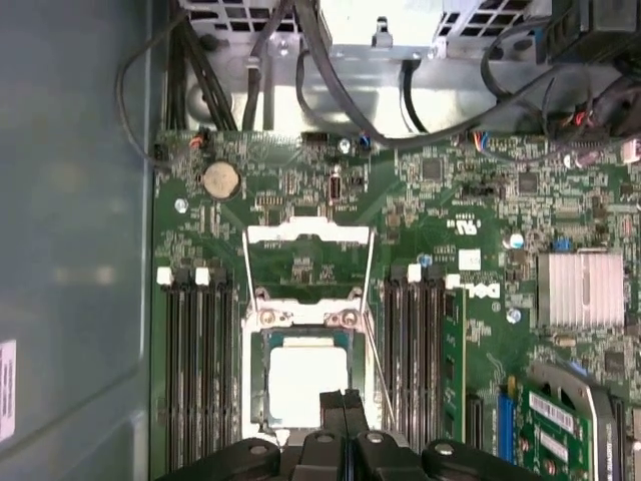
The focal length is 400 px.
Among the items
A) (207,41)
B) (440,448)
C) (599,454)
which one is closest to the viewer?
(440,448)

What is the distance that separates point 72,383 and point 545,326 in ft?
0.786

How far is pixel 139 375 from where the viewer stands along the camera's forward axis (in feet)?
0.710

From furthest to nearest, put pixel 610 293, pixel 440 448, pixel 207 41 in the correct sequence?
pixel 207 41 > pixel 610 293 > pixel 440 448

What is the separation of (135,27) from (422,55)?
15.3cm

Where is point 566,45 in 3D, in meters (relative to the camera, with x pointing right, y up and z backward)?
(0.110, 0.089, -0.175)

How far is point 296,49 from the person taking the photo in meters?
0.246

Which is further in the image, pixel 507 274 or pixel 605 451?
pixel 507 274

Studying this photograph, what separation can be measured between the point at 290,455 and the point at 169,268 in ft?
0.455

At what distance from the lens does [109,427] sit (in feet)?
0.610

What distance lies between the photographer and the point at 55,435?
5.76 inches

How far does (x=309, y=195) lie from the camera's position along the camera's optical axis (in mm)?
232

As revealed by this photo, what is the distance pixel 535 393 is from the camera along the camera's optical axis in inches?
7.79

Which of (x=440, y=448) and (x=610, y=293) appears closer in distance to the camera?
(x=440, y=448)

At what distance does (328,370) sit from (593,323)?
0.504 ft

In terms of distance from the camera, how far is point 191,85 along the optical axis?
9.79 inches

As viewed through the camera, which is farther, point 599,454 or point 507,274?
point 507,274

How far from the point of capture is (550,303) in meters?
0.221

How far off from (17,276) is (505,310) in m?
0.234

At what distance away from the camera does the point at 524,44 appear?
249mm

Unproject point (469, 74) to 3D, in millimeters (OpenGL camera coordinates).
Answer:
(96, 108, -250)

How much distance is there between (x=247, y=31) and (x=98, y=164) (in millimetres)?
125

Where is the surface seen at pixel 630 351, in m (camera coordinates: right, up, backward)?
(0.185, -0.063, -0.233)
